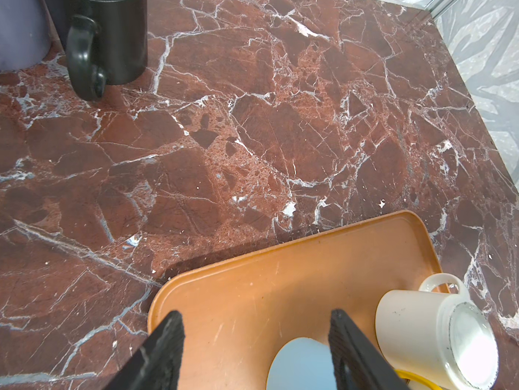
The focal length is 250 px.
If the picture loses rows of pixels from its bottom, does the black mug at (104, 26) outlast the white mug at (434, 332)?
A. yes
B. no
-> A
If the image were flipped so that up becomes down, which side of the black mug at (104, 26) would the white mug at (434, 332) be on, right or left?
A. right
B. left
-> A
Going left to right through the image, is the white mug at (434, 332) the first of the white mug at (434, 332) and the black mug at (104, 26) you would count?
A. yes
B. no
-> B
